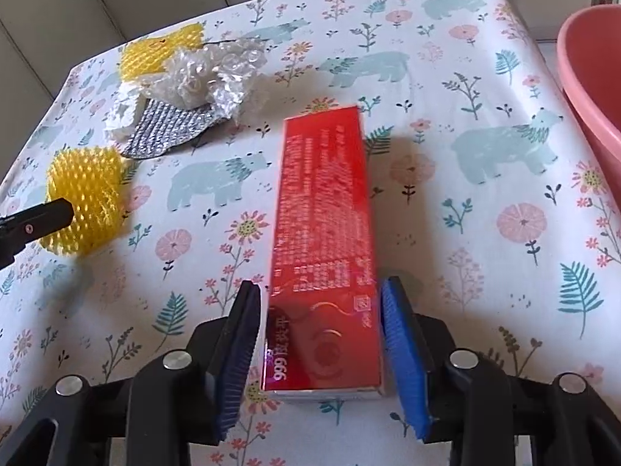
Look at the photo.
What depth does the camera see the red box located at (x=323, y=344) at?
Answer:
Around 11.5 cm
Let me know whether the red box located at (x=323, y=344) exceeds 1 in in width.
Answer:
Yes
